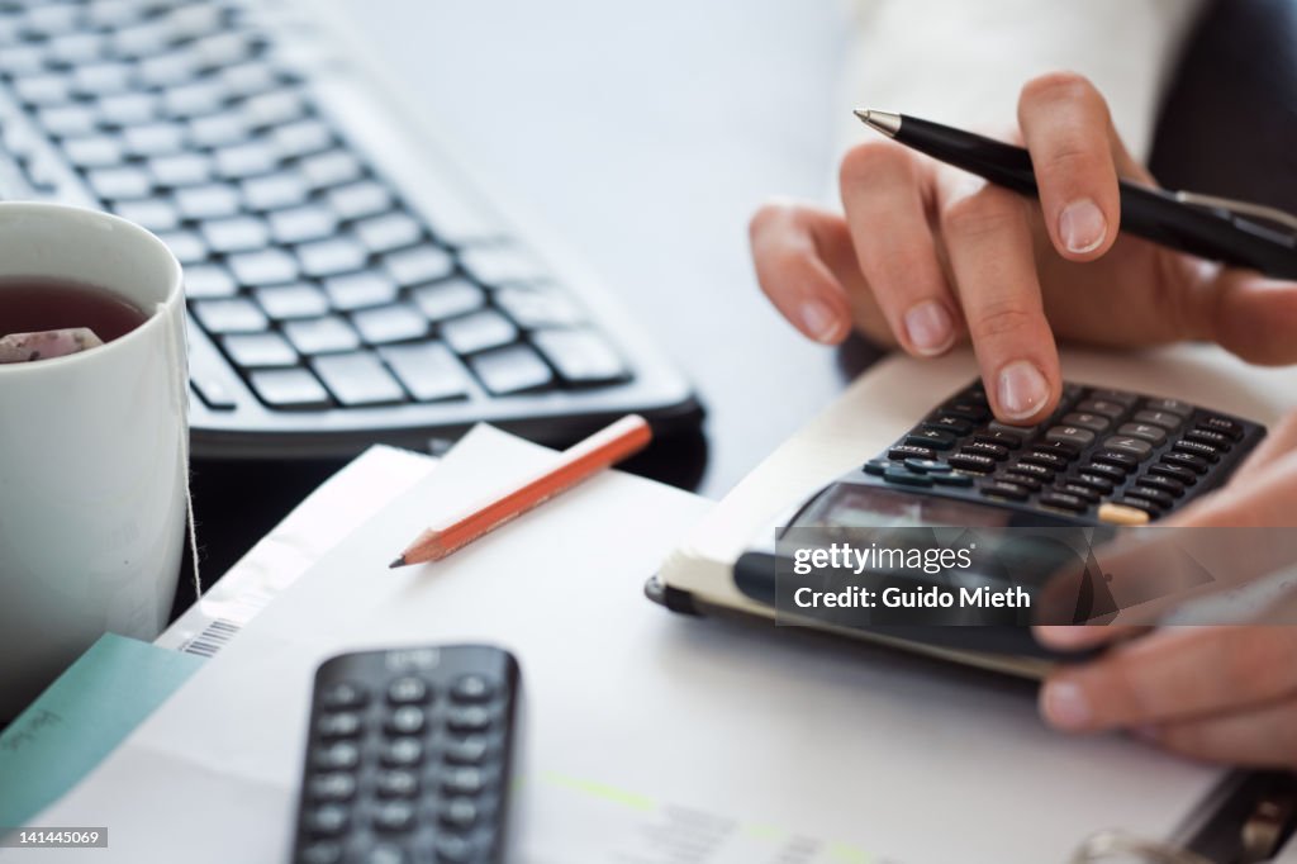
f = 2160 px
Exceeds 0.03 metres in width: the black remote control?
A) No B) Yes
B
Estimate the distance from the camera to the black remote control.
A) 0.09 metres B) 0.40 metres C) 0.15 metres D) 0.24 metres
B
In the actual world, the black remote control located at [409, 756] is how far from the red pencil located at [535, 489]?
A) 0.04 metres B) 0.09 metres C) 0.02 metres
B
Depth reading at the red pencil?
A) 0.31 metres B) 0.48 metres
B
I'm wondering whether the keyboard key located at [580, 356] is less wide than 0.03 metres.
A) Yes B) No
A
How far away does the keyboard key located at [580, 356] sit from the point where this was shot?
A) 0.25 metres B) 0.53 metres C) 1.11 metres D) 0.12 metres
B
